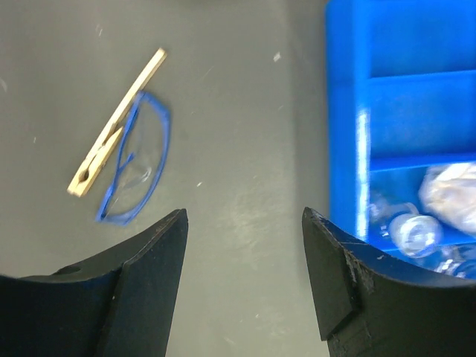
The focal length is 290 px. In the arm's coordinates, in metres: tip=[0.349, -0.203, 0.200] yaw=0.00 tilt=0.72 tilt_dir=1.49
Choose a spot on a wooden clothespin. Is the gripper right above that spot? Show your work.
Wooden clothespin: pixel (101, 150)
Where the gripper would land: (235, 171)
Error right in the picture ≈ -0.141 m
Error up in the picture ≈ 0.026 m
Picture right, in the arm's axes = (cos(yaw), sin(yaw)) = (cos(0.00), sin(0.00)) = (1.000, 0.000)
Picture up, in the arm's axes = (-sin(yaw), cos(yaw)) = (0.000, 1.000)
Move = error right × picture right + error up × picture up = -0.141 × (1.000, 0.000) + 0.026 × (0.000, 1.000) = (-0.141, 0.026) m
Goal = tip + move = (0.349, -0.203) + (-0.141, 0.026) = (0.208, -0.177) m
Distance to move = √((-0.141)² + 0.026²) = 0.143 m
Lined up (within 0.02 m)? 0.143 ≥ 0.02, so no
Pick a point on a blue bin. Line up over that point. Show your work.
Blue bin: pixel (402, 55)
Where the gripper would land: (235, 171)
Error right in the picture ≈ 0.179 m
Error up in the picture ≈ 0.122 m
Picture right, in the arm's axes = (cos(yaw), sin(yaw)) = (cos(0.00), sin(0.00)) = (1.000, 0.000)
Picture up, in the arm's axes = (-sin(yaw), cos(yaw)) = (0.000, 1.000)
Move = error right × picture right + error up × picture up = 0.179 × (1.000, 0.000) + 0.122 × (0.000, 1.000) = (0.179, 0.122) m
Goal = tip + move = (0.349, -0.203) + (0.179, 0.122) = (0.528, -0.081) m
Distance to move = √(0.179² + 0.122²) = 0.217 m
Lined up before the move (within 0.02 m)? 0.217 ≥ 0.02, so no
